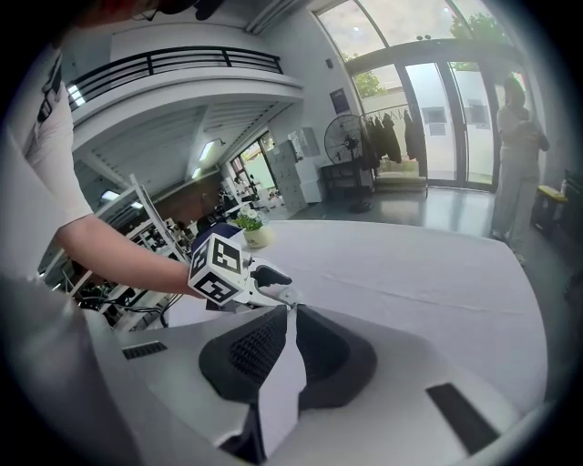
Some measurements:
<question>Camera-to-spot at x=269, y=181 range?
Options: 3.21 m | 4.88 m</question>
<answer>4.88 m</answer>
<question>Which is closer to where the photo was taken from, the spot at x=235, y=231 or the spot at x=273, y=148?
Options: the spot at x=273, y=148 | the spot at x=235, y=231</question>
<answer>the spot at x=235, y=231</answer>
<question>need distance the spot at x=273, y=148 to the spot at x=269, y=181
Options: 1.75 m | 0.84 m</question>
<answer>1.75 m</answer>
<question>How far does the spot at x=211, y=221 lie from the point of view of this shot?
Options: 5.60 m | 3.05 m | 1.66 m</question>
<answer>1.66 m</answer>
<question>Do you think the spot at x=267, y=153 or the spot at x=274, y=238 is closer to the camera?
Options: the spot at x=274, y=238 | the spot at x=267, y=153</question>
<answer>the spot at x=274, y=238</answer>
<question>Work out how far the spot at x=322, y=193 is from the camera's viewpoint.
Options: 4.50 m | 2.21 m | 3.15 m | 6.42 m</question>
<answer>3.15 m</answer>
